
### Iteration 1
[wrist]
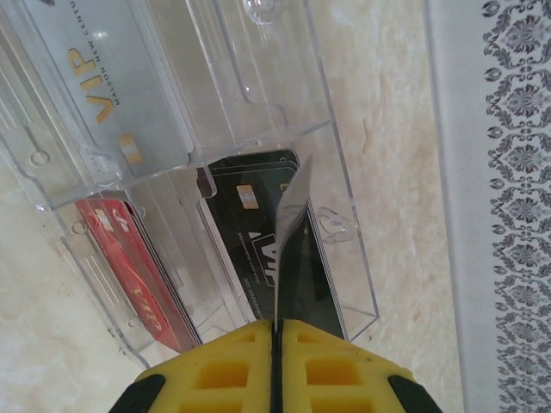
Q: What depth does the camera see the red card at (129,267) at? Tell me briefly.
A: The camera is 15.7 centimetres from the red card at (129,267).
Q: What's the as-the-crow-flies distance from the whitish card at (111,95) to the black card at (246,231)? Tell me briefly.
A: Straight line: 7.6 centimetres.
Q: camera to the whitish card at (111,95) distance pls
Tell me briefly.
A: It's about 12.4 centimetres away.
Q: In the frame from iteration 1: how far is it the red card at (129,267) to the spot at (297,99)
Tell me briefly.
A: About 15.9 centimetres.

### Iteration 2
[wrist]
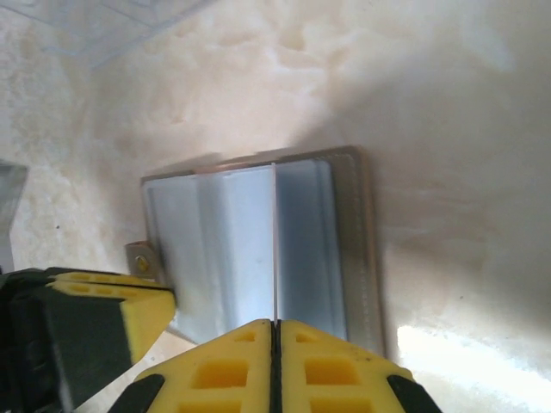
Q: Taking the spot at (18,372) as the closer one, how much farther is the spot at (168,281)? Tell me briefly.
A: Roughly 5.6 centimetres.
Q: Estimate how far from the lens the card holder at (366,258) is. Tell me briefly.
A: Close to 12.2 centimetres.
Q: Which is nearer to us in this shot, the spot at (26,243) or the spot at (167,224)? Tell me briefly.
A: It looks like the spot at (167,224) is nearer.
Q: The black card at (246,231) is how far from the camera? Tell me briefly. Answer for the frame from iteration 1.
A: Maybe 15.1 centimetres.
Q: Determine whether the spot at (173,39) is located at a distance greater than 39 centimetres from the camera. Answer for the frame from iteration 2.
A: No.
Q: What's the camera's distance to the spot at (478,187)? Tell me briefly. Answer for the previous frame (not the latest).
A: Somewhere near 39.4 centimetres.
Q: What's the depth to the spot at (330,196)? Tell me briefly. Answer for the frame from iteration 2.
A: Depth: 12.7 centimetres.
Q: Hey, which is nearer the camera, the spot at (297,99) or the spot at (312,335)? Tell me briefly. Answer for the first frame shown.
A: The spot at (312,335) is closest.
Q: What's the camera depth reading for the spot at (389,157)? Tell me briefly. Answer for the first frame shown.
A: Approximately 31.8 centimetres.
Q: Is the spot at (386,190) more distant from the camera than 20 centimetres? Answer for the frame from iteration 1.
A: Yes.
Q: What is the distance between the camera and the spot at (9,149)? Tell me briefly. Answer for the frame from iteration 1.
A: That's 14.7 centimetres.
